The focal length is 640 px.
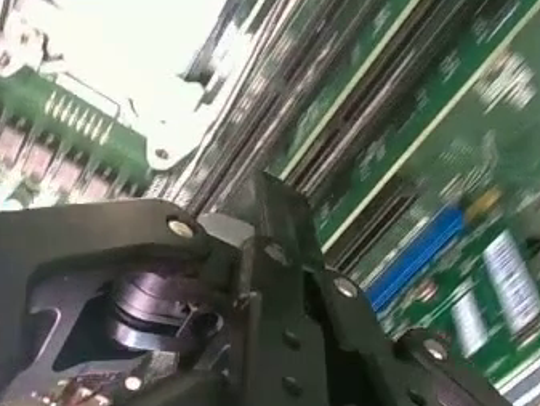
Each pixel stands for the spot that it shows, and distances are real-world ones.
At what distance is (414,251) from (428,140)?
37 millimetres

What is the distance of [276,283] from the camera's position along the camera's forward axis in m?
0.120

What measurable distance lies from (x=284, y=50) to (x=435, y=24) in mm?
40

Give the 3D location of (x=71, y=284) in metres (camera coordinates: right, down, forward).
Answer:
(-0.031, 0.013, 0.097)

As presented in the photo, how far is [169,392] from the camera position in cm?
8.4

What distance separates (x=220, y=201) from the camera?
20.6 cm

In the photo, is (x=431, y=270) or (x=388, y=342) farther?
(x=431, y=270)

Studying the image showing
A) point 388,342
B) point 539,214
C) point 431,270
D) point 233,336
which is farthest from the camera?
point 431,270

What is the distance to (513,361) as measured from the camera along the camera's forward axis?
0.470 feet

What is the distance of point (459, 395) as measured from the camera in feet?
0.375

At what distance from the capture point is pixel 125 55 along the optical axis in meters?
0.180

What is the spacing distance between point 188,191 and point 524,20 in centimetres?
10.7

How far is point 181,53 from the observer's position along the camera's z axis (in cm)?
17.8

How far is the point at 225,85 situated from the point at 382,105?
0.045 metres

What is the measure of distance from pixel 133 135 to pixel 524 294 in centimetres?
12.0

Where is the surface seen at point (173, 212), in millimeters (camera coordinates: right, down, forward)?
(-19, 2, 125)

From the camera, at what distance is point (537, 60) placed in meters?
0.178

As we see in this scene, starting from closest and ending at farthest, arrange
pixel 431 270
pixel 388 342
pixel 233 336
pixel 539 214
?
pixel 233 336 → pixel 388 342 → pixel 539 214 → pixel 431 270

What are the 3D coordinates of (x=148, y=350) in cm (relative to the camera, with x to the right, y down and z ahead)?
(-2.2, 2.6, 11.2)

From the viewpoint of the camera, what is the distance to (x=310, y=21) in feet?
0.576

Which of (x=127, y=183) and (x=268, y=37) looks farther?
(x=127, y=183)

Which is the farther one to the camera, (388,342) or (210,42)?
(210,42)

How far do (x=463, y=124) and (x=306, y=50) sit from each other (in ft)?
0.166
